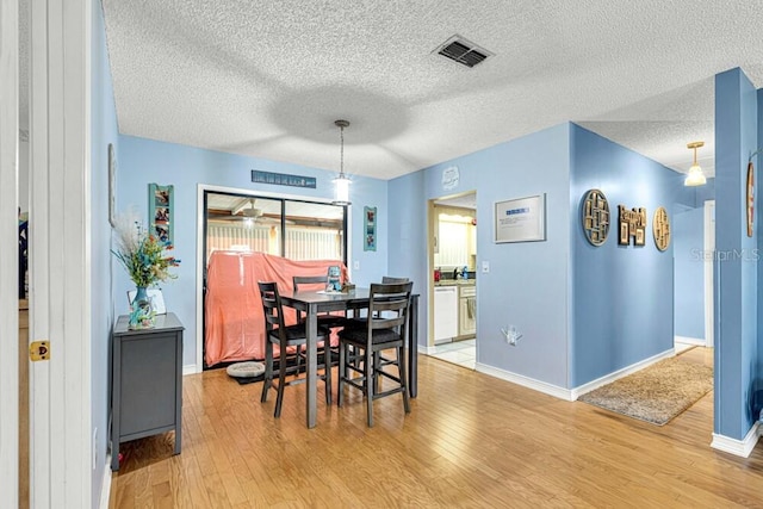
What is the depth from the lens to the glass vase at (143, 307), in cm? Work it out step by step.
Opposite edges: (143, 286), (141, 329)
Actual span parallel to the image plane ~ 26.4 cm
Span in the image = sqrt((143 - 141)**2 + (329 - 286)**2) = 43 px
Focal length ~ 370 px
Distance from the camera = focal length * actual span / span in the image = 370 * 26.4 / 43 = 227.2 cm
